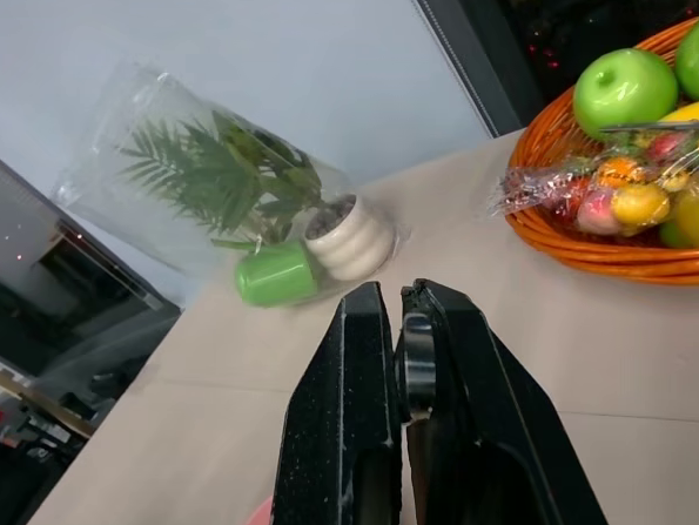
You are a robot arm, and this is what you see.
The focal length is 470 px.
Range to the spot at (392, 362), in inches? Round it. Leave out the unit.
3

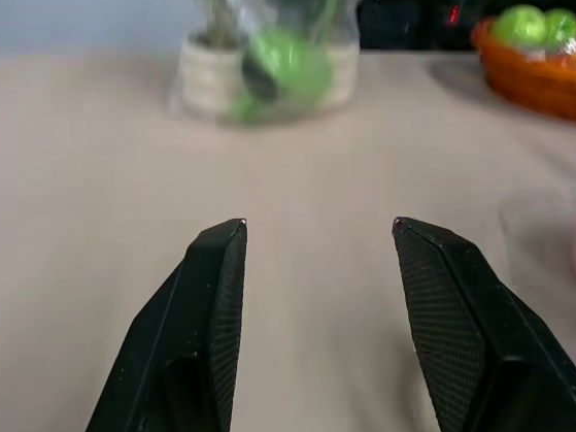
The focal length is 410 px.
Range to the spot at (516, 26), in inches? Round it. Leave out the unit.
21

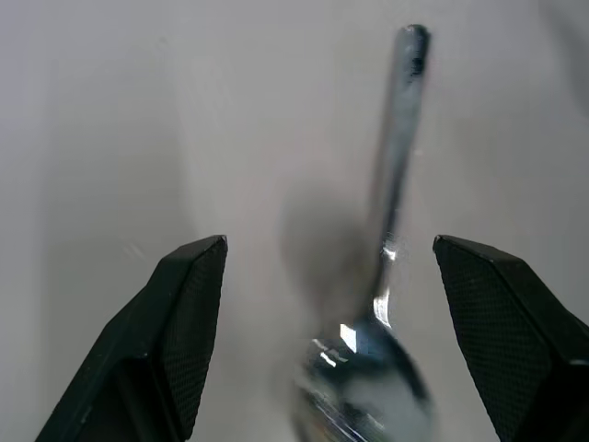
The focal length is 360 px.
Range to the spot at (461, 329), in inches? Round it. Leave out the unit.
3

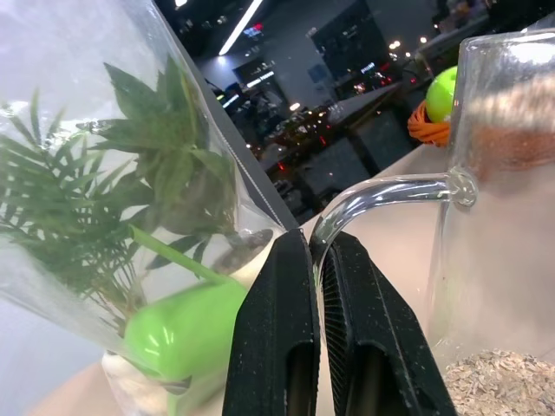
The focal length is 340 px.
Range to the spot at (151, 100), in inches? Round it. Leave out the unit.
9

